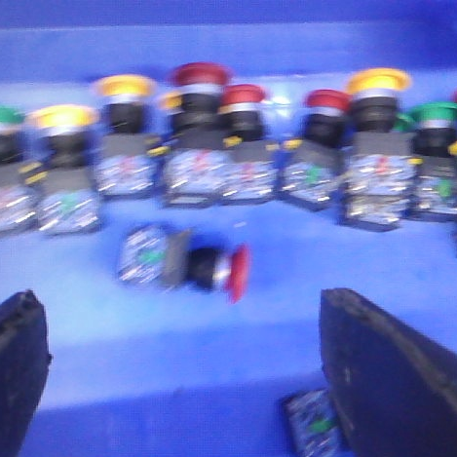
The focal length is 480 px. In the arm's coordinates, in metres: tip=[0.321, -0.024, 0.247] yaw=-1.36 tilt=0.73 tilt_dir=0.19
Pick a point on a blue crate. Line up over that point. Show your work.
Blue crate: at (167, 379)
Spot straight below the gripper: (164, 382)
Error right in the picture ≈ 0.001 m
Error up in the picture ≈ 0.002 m
Picture right, in the arm's axes = (cos(yaw), sin(yaw)) = (cos(-1.36), sin(-1.36)) = (0.209, -0.978)
Picture up, in the arm's axes = (-sin(yaw), cos(yaw)) = (0.978, 0.209)
Move = error right × picture right + error up × picture up = 0.001 × (0.209, -0.978) + 0.002 × (0.978, 0.209) = (0.002, -0.001) m
New position = tip + move = (0.321, -0.024) + (0.002, -0.001) = (0.323, -0.025) m
Distance to move = √(0.002² + (-0.001)²) = 0.002 m
Already lined up (within 0.02 m)? 0.002 < 0.02, so yes
